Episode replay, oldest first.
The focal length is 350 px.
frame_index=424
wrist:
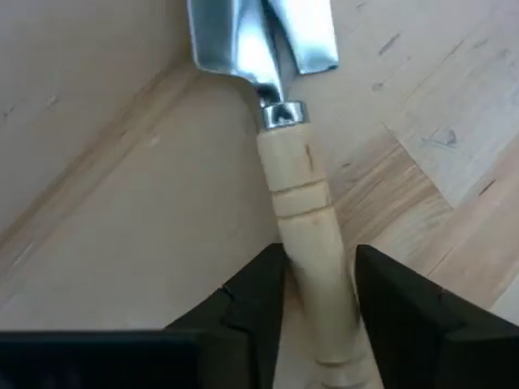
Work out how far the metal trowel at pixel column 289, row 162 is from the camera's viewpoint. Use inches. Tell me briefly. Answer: Close to 3.6 in.
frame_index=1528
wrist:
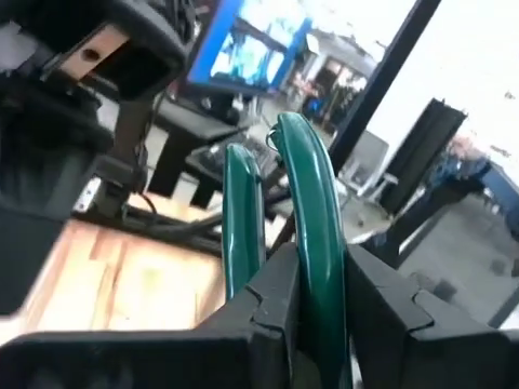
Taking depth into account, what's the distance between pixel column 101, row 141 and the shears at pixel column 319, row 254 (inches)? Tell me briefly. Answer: That's roughly 5.1 in.
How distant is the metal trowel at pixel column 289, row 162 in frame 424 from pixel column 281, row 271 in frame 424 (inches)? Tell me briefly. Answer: That's roughly 1.1 in.
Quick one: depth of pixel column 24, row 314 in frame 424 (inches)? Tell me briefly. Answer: It's about 4.2 in away.
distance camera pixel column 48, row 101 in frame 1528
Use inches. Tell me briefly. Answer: Estimated at 6.0 in.
